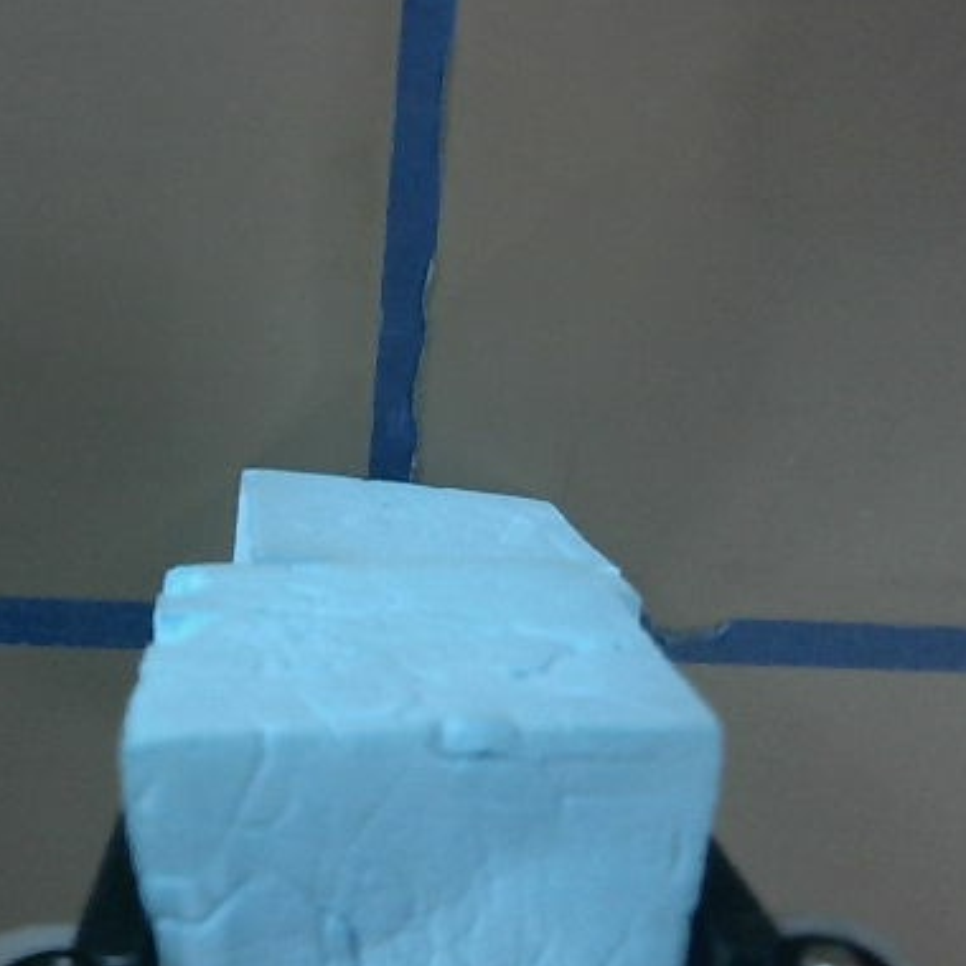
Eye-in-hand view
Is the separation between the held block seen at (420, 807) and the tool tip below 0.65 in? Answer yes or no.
no
